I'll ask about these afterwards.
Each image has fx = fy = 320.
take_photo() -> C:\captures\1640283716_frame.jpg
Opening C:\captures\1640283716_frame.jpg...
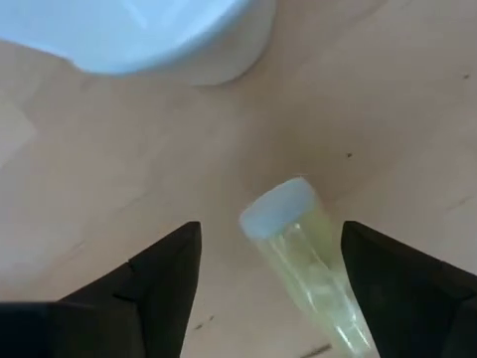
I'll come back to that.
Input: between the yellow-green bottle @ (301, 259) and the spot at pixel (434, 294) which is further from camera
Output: the yellow-green bottle @ (301, 259)
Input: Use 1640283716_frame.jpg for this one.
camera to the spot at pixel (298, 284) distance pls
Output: 12.3cm
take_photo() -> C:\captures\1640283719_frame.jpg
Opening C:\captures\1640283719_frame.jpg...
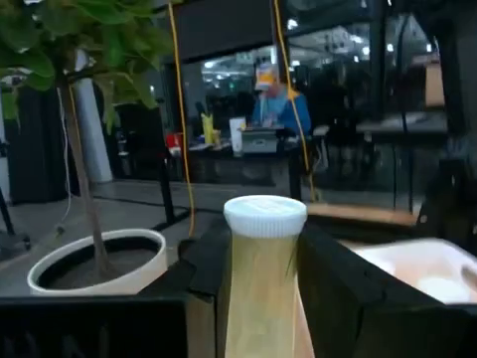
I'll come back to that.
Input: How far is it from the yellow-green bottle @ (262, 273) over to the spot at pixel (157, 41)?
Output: 28.4cm
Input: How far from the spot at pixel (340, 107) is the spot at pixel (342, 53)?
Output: 43.4cm
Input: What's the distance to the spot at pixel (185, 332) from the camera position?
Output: 3.9cm
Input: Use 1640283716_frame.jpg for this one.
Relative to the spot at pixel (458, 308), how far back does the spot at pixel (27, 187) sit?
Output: 8.0cm
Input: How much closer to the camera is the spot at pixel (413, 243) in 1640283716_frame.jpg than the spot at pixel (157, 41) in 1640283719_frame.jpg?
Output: 19.5cm
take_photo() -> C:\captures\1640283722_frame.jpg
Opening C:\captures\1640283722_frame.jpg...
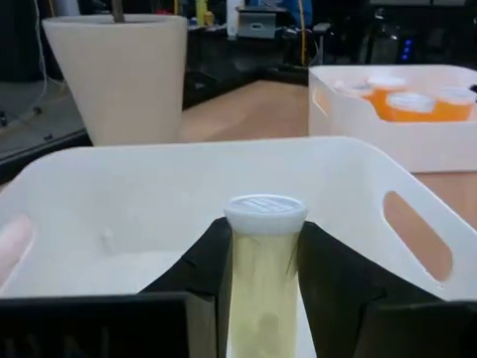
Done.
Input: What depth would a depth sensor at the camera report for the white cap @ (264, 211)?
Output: 9.9cm
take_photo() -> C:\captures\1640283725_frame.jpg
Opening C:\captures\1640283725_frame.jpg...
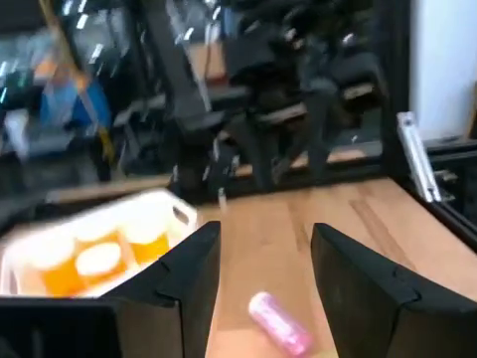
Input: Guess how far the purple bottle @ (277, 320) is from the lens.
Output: 28.2cm
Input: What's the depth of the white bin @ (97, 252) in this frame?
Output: 34.0cm
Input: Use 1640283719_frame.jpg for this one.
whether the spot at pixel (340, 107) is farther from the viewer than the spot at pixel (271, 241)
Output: yes
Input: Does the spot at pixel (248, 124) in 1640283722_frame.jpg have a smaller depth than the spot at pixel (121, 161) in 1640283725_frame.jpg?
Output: yes
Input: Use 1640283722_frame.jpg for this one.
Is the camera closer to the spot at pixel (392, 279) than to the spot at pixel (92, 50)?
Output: yes
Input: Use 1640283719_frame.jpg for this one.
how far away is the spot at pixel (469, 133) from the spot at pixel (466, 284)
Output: 22.5cm
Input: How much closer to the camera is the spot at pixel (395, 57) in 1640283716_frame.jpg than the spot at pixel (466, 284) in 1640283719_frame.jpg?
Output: 24.6cm
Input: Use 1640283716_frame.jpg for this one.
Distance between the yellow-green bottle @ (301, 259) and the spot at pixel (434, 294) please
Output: 6.2cm
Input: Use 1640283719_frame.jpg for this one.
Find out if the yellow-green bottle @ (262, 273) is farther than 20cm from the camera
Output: no
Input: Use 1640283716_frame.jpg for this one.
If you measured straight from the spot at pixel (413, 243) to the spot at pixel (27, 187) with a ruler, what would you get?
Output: 15.7cm
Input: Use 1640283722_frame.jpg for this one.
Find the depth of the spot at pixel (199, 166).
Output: 18.4cm
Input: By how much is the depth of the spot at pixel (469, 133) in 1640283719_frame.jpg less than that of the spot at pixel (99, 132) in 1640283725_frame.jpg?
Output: 156.1cm
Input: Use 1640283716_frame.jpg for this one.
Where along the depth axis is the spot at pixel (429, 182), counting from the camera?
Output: 11.5cm
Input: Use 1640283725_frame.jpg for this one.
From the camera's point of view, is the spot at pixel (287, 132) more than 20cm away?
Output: yes
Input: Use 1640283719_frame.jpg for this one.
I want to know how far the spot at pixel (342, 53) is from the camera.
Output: 265.2cm
